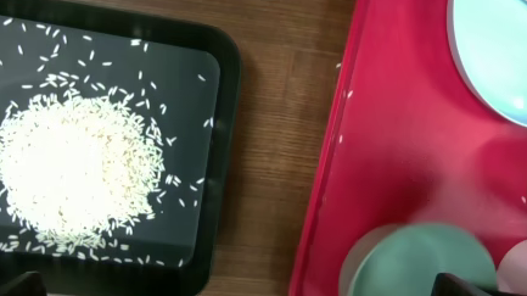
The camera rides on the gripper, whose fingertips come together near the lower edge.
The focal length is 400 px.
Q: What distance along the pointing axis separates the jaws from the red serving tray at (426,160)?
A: Around 21.8 cm to go.
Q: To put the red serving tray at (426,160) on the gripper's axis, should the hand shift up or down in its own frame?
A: It's down.
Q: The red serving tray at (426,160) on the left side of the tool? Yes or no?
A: no
